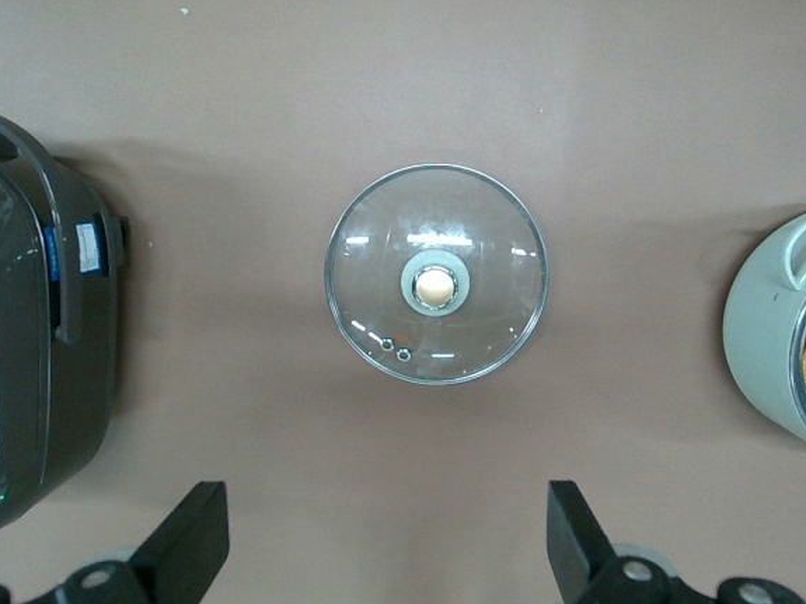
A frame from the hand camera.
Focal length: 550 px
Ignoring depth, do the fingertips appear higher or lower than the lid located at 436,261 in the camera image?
lower
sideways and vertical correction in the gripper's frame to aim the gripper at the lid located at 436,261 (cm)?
right: 2.3 centimeters, up: 5.4 centimeters
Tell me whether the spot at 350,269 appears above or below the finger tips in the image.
above
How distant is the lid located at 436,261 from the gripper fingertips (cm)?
40.2 centimeters
